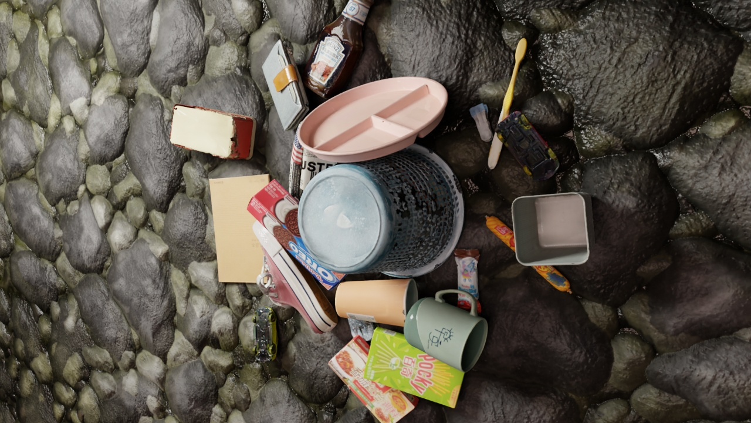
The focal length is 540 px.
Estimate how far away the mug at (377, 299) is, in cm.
87.8
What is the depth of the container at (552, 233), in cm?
72.1
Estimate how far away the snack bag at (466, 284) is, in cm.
83.6
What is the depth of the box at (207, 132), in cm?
103.8
